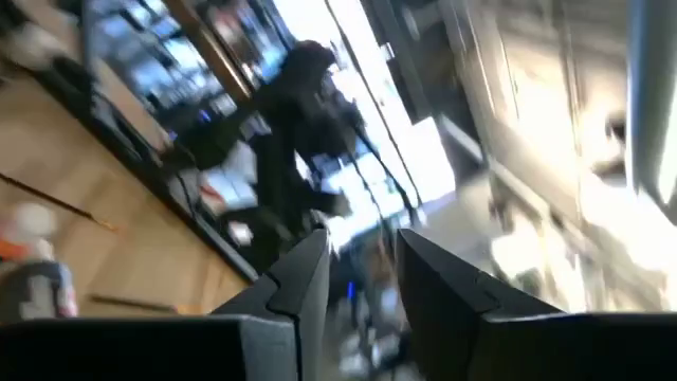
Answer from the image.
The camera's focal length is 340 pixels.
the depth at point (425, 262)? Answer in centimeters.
about 8.2cm
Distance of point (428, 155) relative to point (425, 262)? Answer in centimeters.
about 446.9cm
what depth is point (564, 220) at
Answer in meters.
about 3.535m
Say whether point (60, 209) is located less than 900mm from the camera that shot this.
yes
